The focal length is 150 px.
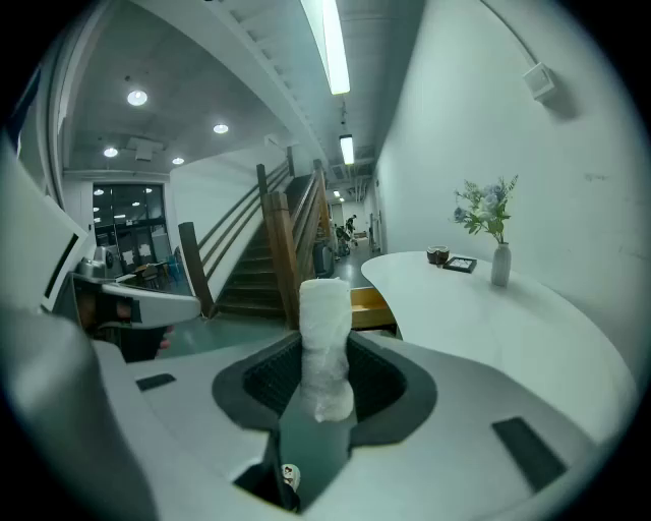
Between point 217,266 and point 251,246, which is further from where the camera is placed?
point 251,246

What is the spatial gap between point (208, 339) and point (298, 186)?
437.4cm

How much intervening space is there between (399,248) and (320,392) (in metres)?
2.395

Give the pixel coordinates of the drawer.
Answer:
(371, 308)

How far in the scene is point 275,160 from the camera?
3852 millimetres

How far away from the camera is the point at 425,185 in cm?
107.1

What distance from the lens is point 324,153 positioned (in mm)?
3025

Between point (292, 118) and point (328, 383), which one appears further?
point (292, 118)

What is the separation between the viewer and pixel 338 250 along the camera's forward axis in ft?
13.223

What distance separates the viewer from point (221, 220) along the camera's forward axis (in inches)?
84.37

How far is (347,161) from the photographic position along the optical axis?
9.312ft

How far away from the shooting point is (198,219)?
175.1 cm

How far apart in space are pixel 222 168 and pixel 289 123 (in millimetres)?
1401

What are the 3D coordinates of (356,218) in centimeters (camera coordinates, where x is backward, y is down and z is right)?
(-503.4, -135.5, 107.0)

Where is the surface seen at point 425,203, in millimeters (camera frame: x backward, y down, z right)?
(-1135, -473, 861)

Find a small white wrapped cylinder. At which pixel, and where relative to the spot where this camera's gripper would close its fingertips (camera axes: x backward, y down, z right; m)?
[326,347], offset (0.012, 0.007, 0.008)

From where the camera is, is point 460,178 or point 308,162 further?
point 308,162

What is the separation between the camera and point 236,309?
177.2 cm

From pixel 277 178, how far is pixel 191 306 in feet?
14.930
